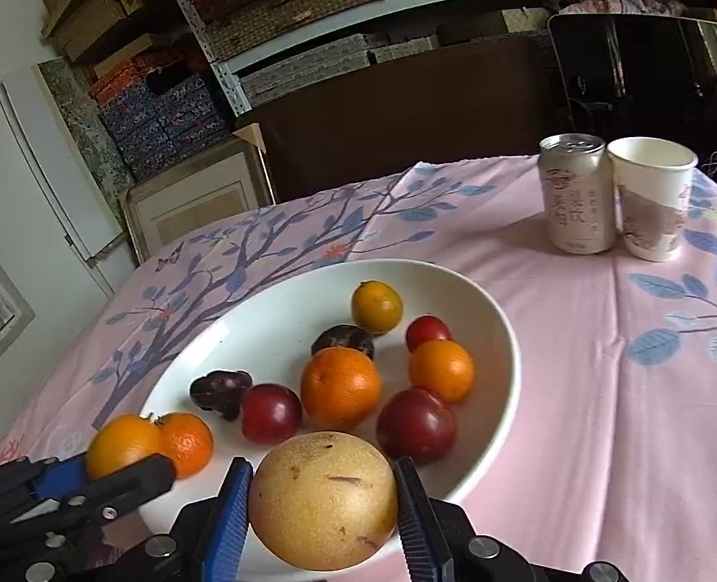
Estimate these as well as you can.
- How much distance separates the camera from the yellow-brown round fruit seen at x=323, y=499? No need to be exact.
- 9 cm.
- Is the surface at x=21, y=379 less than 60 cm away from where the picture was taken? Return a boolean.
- False
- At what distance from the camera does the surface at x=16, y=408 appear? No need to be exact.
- 95 cm.
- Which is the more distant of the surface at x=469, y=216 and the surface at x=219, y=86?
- The surface at x=219, y=86.
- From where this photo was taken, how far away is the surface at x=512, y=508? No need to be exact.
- 17 cm.
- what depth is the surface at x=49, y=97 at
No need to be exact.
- 111 cm.
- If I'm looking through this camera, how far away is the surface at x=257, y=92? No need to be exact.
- 117 cm.
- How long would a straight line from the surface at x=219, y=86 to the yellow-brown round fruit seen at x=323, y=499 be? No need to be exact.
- 141 cm.
